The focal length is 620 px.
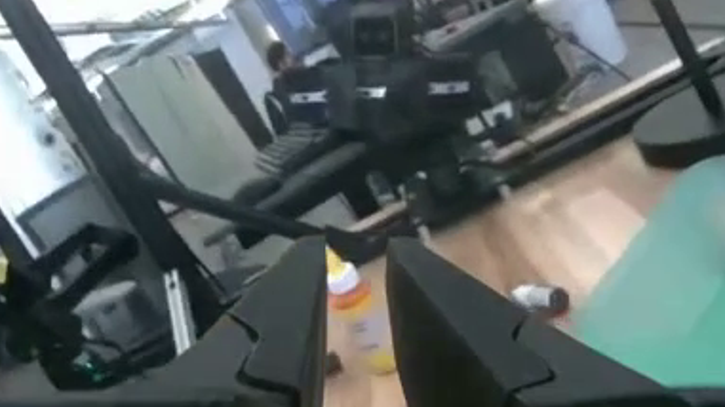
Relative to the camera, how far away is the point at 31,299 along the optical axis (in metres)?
0.828

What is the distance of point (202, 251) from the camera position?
876mm

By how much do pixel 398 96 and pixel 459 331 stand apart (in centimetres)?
51.3

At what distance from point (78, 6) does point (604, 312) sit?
4.644 metres

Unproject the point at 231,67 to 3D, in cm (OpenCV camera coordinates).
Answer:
(-103.3, -106.9, 472.0)

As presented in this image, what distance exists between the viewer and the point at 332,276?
51.8 cm

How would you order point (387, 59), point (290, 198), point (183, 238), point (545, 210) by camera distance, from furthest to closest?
point (290, 198), point (183, 238), point (545, 210), point (387, 59)

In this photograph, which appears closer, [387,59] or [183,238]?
[387,59]

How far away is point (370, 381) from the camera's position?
0.541m

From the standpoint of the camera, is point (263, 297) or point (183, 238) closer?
point (263, 297)

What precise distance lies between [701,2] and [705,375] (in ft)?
14.563

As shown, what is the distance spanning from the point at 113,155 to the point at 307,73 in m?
0.307

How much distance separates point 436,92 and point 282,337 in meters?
0.542

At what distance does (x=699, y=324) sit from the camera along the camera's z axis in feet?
1.338

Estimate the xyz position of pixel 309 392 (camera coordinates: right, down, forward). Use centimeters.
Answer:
(-0.6, 2.1, 7.0)

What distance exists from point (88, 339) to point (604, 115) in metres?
0.782

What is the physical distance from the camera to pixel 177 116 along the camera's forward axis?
4.596m

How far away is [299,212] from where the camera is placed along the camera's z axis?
117.6cm

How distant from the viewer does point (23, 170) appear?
4.076 metres

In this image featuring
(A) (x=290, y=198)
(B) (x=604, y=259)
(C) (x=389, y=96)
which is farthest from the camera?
(A) (x=290, y=198)

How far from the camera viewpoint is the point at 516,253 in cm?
61.5

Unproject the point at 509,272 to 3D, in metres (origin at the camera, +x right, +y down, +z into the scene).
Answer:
(0.132, 0.062, 0.589)

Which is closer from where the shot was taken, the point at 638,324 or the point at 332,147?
the point at 638,324
